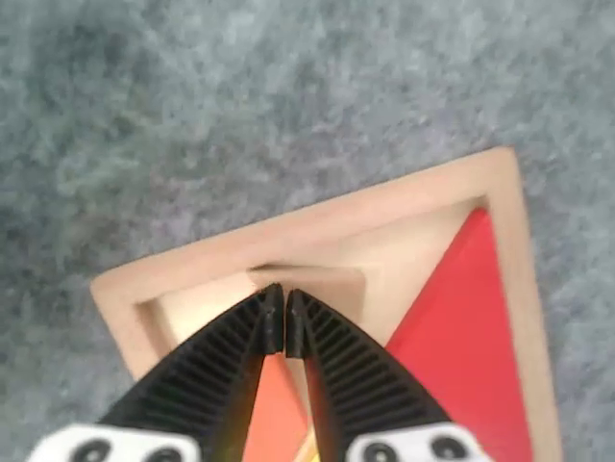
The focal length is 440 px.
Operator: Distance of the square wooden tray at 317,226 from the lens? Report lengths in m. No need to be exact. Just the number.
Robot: 0.13
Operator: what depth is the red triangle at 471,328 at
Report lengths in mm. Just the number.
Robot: 133
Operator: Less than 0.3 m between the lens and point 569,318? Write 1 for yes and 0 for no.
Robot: 1
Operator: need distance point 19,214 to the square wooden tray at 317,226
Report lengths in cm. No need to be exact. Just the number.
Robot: 8
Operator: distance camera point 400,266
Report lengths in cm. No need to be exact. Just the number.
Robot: 13
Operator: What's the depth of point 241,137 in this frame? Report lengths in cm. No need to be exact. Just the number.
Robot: 12
